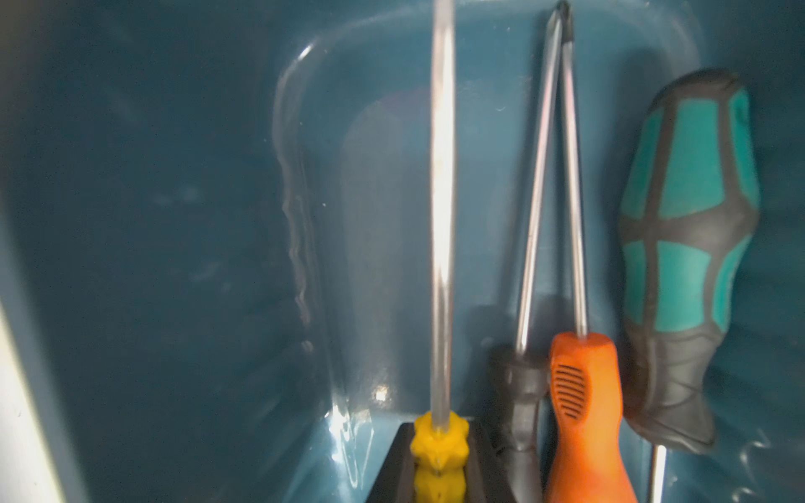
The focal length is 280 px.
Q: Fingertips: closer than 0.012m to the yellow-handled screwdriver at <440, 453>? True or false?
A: false
